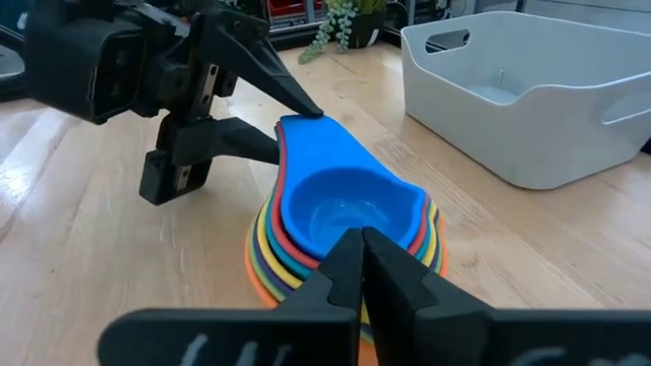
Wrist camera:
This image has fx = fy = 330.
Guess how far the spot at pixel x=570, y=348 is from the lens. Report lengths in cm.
Close to 3.5 centimeters.

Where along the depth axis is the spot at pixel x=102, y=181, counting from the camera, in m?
Estimated at 0.236 meters.

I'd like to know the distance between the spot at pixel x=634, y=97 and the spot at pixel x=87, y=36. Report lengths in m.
Estimated: 0.320 meters.

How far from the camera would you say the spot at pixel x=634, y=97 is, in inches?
The depth is 8.6 inches.

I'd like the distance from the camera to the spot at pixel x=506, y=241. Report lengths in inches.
Maybe 7.2 inches.

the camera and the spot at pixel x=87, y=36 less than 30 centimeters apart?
yes

